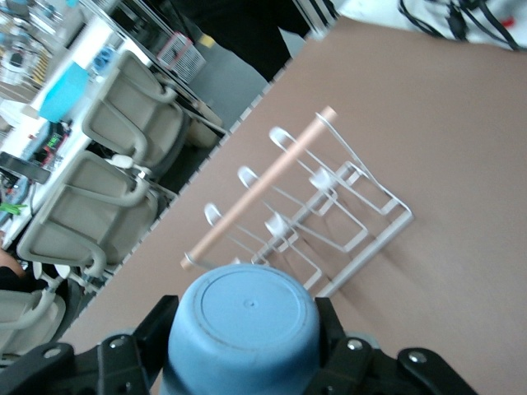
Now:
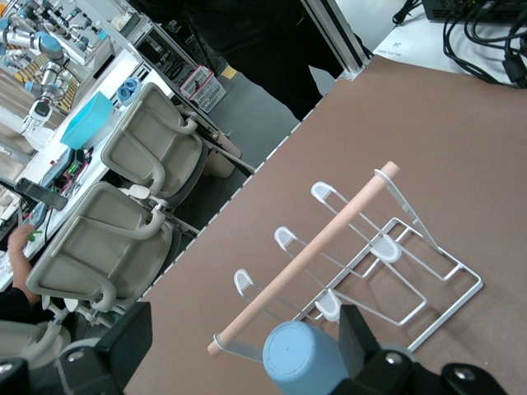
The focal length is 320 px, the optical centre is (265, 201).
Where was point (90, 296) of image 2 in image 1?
[81, 262]
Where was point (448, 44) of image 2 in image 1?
[402, 3]
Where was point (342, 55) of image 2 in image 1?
[309, 15]
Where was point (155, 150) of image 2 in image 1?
[135, 119]
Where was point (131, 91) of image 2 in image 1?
[106, 61]
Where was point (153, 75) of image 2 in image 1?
[129, 43]
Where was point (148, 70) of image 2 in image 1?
[123, 38]
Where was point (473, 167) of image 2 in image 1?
[417, 114]
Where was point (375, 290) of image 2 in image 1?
[330, 226]
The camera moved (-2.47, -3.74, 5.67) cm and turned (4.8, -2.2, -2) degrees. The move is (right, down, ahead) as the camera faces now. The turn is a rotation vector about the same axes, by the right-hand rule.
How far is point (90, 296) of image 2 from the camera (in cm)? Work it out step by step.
In image 1: (81, 262)
Lens distortion: small
With the camera's turn undone = (81, 262) rotated by (-4.8, 2.2, 2) degrees = (91, 282)
Disparity in y = 282 − 296 = -14 px
Pixels from centre = 282 − 201 = 81 px
Depth = (focal length × move down − pixels from centre × move ahead) / disparity = (320 × (-3.74) − 81 × 5.67) / (-14) = (-1196.8 − 459.27) / (-14) = -1656.07 / (-14) = 118.3 cm
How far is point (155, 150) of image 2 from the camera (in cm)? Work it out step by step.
In image 1: (135, 119)
Lens distortion: small
With the camera's turn undone = (135, 119) rotated by (-4.8, 2.2, 2) degrees = (154, 144)
Disparity in y = 144 − 150 = -6 px, too small to triangulate
Estimated depth ≈ 144.3 cm
